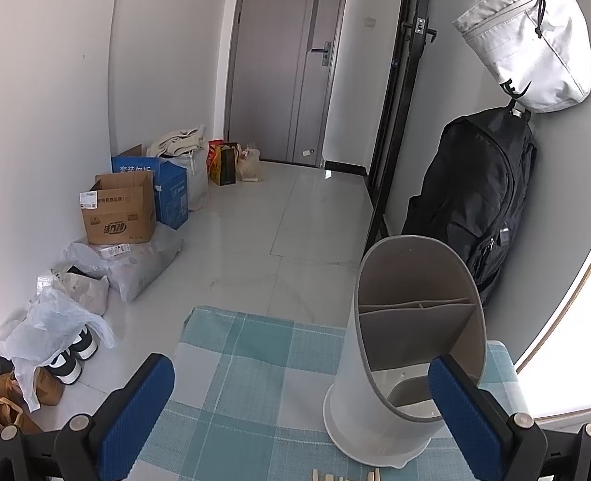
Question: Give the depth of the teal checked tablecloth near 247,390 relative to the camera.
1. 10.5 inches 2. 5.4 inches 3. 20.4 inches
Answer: 1

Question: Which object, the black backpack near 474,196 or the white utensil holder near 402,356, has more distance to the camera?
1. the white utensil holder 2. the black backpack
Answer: 2

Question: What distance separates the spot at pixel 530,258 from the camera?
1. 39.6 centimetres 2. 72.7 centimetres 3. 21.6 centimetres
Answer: 1

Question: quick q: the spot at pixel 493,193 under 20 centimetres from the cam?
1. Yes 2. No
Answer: 2

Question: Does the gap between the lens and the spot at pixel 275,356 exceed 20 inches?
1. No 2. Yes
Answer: 1

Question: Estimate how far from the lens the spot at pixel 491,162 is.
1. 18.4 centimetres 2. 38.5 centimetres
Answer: 2

